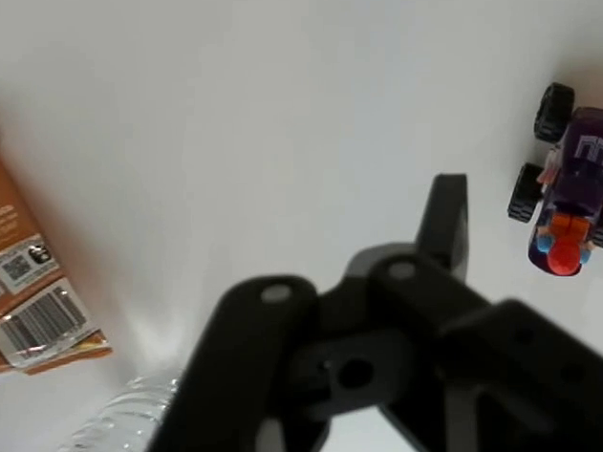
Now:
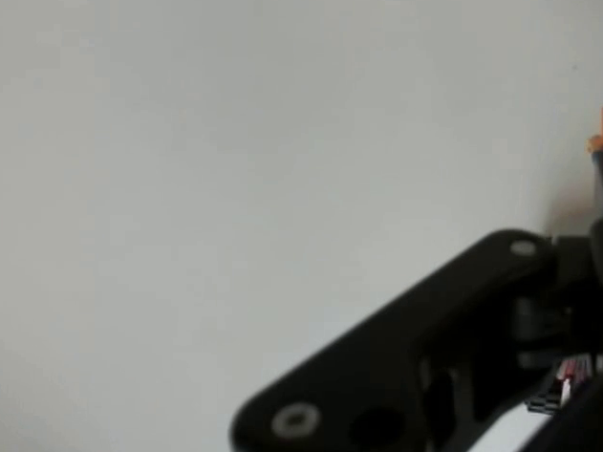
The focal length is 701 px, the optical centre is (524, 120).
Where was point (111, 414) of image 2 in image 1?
[200, 173]
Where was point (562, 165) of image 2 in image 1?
[577, 34]
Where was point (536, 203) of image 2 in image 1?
[553, 60]
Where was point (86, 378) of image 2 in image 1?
[191, 139]
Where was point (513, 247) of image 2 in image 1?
on the gripper
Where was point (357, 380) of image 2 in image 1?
on the gripper
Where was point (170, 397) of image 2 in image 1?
[248, 167]
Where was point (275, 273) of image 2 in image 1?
[352, 79]
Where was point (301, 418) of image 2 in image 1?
on the gripper
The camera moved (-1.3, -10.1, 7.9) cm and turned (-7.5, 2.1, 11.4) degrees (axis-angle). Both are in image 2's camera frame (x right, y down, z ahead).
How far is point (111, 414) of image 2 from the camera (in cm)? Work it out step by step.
Match in image 1: (200, 173)
Lens distortion: small
Corrected for the turn = (200, 173) rotated by (7.5, -2.1, -11.4) degrees = (179, 148)
Disparity in y = 148 - 414 = -266 px
Pixels from centre = 148 - 120 = 28 px
Depth = (focal length · move down - pixels from centre · move ahead) / disparity = (701 · (-10.1) - 28 · 7.9) / (-266) = (-7080.1 - 221.2) / (-266) = -7301.3 / (-266) = 27.4 cm
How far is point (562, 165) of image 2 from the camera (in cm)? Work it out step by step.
Match in image 1: (577, 34)
Lens distortion: small
Corrected for the turn = (577, 34) rotated by (7.5, -2.1, -11.4) degrees = (525, -67)
Disparity in y = -67 - 165 = -232 px
Pixels from centre = -67 - 120 = -187 px
Depth = (focal length · move down - pixels from centre · move ahead) / disparity = (701 · (-10.1) - (-187) · 7.9) / (-232) = (-7080.1 - (-1477.3)) / (-232) = -5602.8 / (-232) = 24.2 cm
